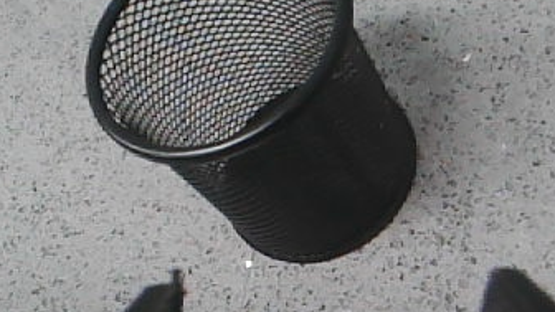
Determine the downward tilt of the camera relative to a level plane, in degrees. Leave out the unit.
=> 53
